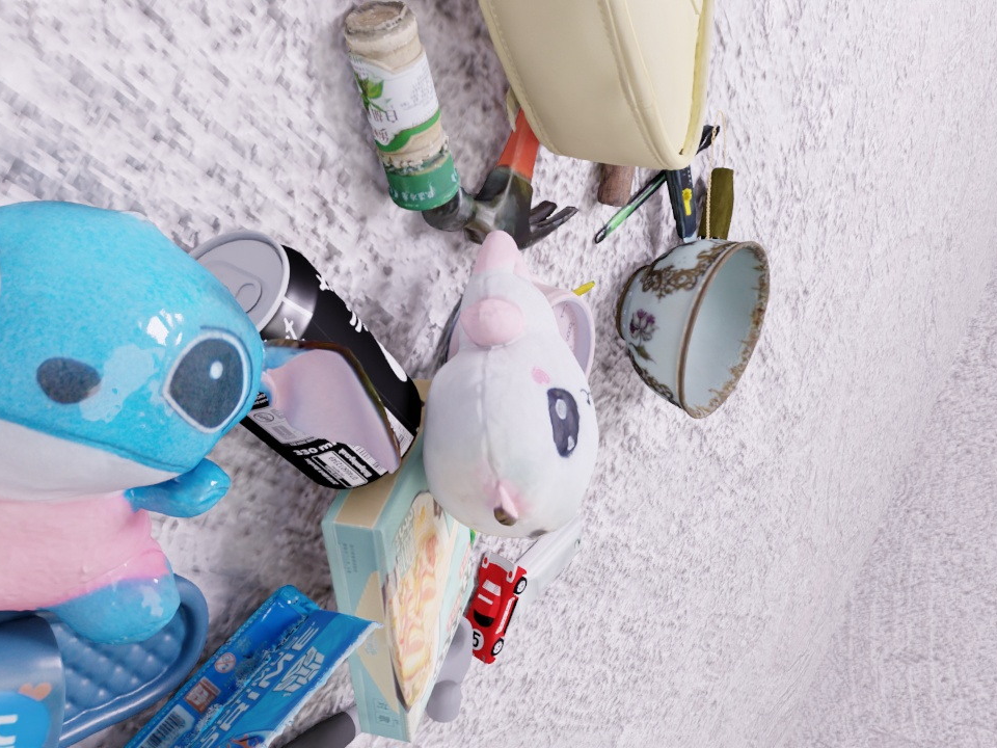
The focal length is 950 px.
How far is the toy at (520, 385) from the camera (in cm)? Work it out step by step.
Endpoints: (511, 238), (456, 519)
Actual size ≈ 16.8 cm
Apparent size = sqrt((511 - 456)^2 + (519 - 238)^2) = 286 px
Distance = focal length * actual size / apparent size = 950 * 16.8 / 286 = 55.8 cm
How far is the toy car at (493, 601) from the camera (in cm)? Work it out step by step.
Endpoints: (507, 559), (478, 658)
Actual size ≈ 8.6 cm
Apparent size = sqrt((507 - 478)^2 + (658 - 559)^2) = 103 px
Distance = focal length * actual size / apparent size = 950 * 8.6 / 103 = 79.3 cm
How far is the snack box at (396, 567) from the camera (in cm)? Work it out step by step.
Endpoints: (360, 487), (410, 742)
Actual size ≈ 17.0 cm
Apparent size = sqrt((410 - 360)^2 + (742 - 487)^2) = 260 px
Distance = focal length * actual size / apparent size = 950 * 17.0 / 260 = 62.1 cm
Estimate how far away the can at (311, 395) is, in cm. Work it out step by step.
Endpoints: (194, 248), (390, 472)
Actual size ≈ 15.3 cm
Apparent size = sqrt((390 - 194)^2 + (472 - 248)^2) = 298 px
Distance = focal length * actual size / apparent size = 950 * 15.3 / 298 = 48.8 cm
